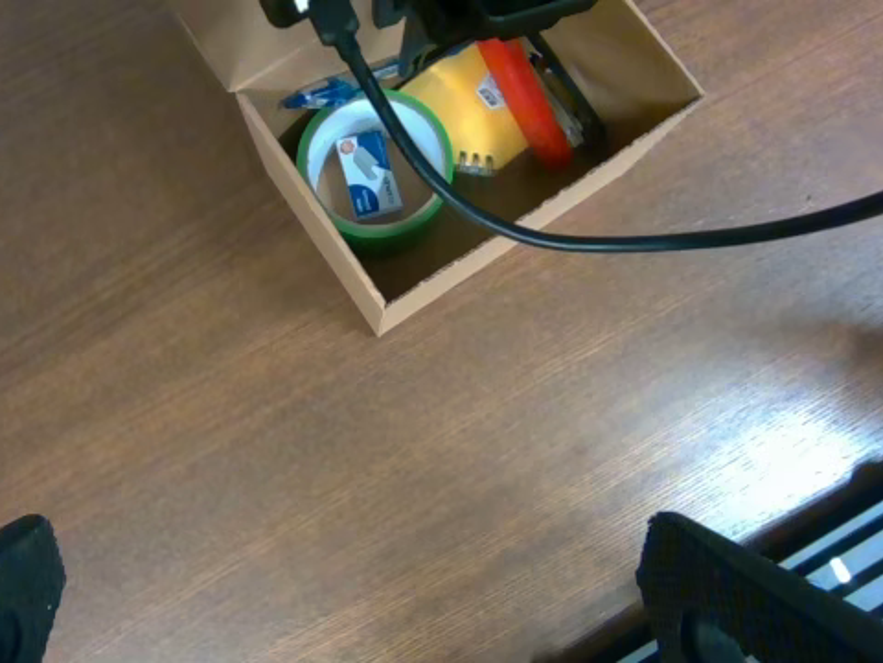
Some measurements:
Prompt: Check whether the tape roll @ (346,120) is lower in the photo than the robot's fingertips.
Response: no

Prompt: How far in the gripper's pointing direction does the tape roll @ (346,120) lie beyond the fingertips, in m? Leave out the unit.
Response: 0.307

